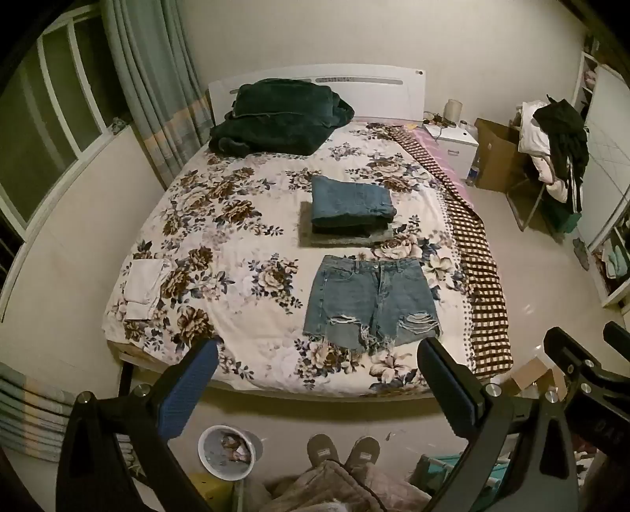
| point (255, 288) camera range (meters) | 0.913 |
| point (477, 275) z distance from camera (meters) | 0.849 |
| point (404, 162) vs point (355, 91) closest | point (404, 162) |
| closest between point (497, 212) and point (450, 212) | point (450, 212) |
| point (395, 204) depth (from camera) (meters) | 1.112 |
